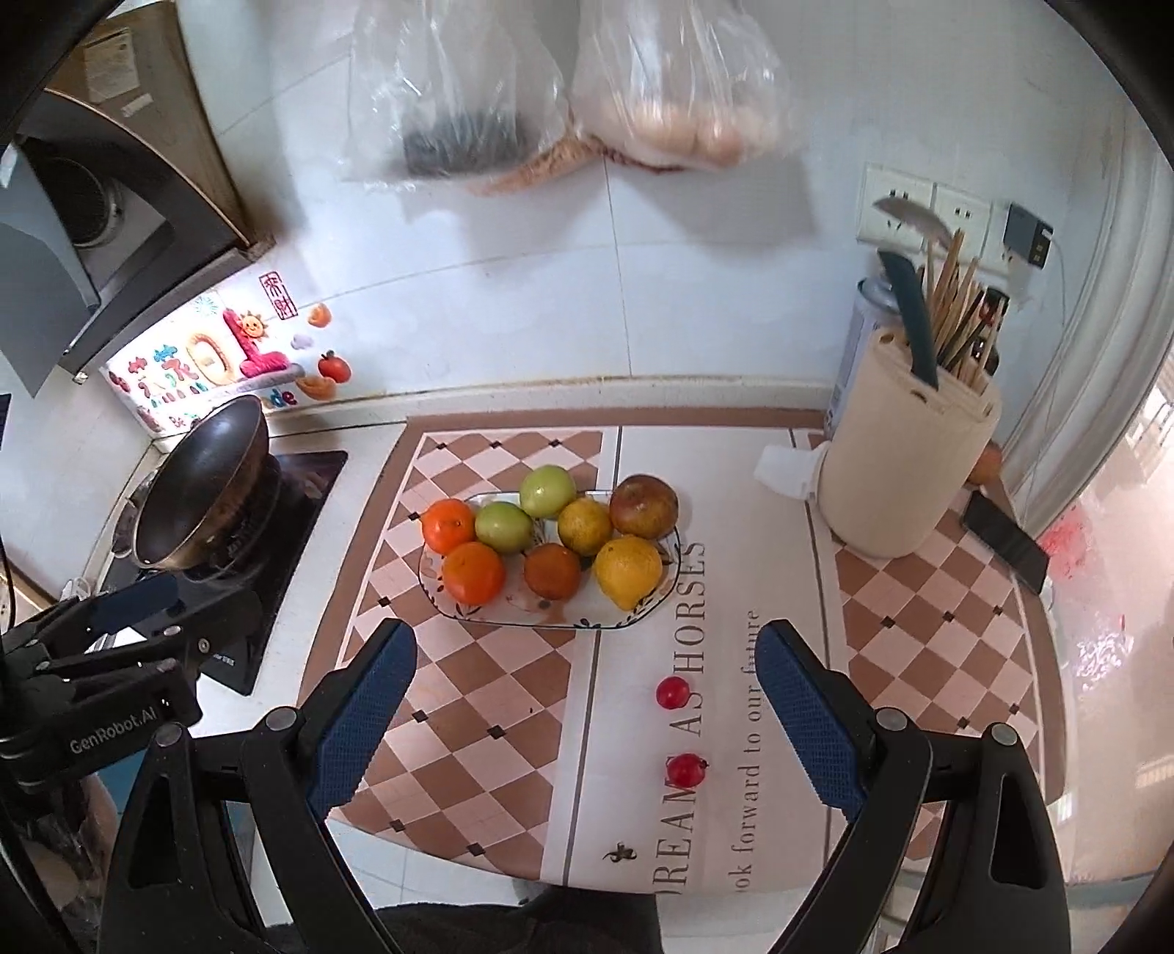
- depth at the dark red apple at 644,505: 41 cm.
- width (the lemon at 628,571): 6 cm.
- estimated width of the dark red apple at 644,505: 7 cm.
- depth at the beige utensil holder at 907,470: 32 cm.
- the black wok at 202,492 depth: 55 cm.
